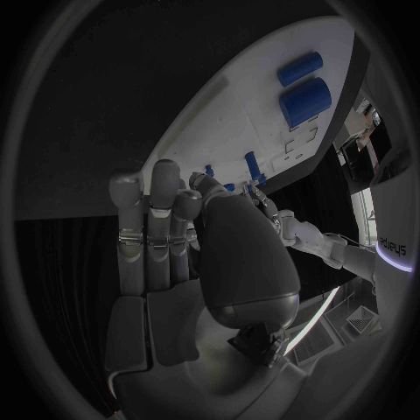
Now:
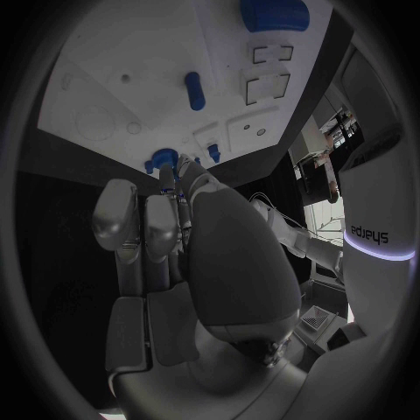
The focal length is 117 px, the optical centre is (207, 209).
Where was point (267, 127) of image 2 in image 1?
[303, 152]
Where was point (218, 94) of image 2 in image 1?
[264, 149]
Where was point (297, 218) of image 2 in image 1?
[346, 209]
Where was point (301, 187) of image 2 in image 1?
[346, 174]
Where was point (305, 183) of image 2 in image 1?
[350, 168]
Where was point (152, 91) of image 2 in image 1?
[223, 166]
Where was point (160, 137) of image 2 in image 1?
[223, 180]
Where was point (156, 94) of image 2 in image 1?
[225, 166]
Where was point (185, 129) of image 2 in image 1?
[241, 172]
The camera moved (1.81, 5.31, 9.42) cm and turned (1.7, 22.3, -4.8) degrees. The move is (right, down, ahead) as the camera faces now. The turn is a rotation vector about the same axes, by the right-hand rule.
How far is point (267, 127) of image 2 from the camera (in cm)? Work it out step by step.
In image 1: (303, 152)
Lens distortion: too large to triangulate
Estimated depth ≈ 22.0 cm
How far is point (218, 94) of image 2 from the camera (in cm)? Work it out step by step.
In image 1: (264, 149)
Lens distortion: too large to triangulate
Estimated depth ≈ 14.0 cm
